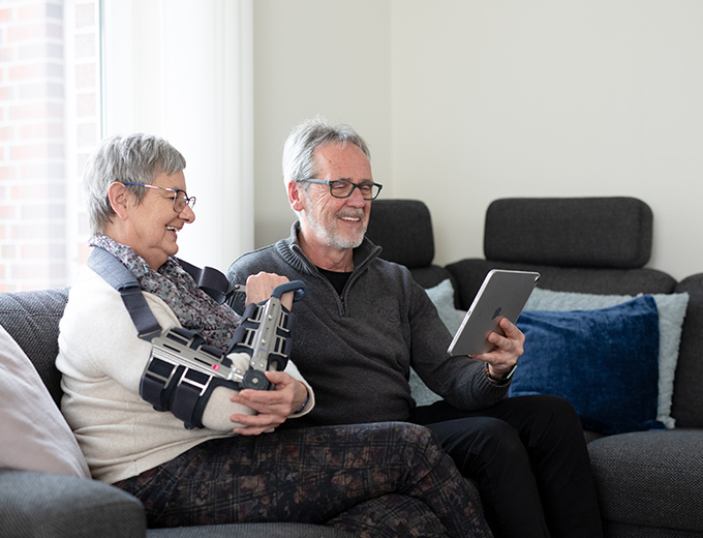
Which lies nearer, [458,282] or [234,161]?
[234,161]

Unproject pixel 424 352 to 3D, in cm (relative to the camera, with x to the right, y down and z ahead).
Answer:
(19, 22, 200)

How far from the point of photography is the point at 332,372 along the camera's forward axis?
183 centimetres

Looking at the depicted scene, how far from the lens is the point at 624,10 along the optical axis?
2787mm

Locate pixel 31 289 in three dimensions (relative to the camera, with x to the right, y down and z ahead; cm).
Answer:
(-90, 6, 214)

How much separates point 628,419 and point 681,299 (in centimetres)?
44

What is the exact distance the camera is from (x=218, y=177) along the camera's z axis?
91.1 inches

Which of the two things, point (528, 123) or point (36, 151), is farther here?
point (528, 123)

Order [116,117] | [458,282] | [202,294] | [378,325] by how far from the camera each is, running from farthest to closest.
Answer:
[458,282]
[116,117]
[378,325]
[202,294]

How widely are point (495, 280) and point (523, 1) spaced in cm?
181

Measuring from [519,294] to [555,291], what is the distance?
35.8 inches

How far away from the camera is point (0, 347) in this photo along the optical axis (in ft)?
4.42

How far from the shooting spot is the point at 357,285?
1982 mm

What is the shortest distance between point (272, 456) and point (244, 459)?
52 mm

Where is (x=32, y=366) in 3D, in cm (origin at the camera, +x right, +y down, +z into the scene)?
(-59, 18, 140)

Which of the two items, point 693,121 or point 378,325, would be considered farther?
point 693,121

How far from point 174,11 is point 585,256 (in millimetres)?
1566

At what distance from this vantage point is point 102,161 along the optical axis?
1.53 meters

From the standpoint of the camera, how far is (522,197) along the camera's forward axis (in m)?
2.98

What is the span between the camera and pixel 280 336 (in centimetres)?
145

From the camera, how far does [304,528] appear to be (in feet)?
4.30

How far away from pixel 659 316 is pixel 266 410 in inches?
57.6

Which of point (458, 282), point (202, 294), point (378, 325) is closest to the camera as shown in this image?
point (202, 294)
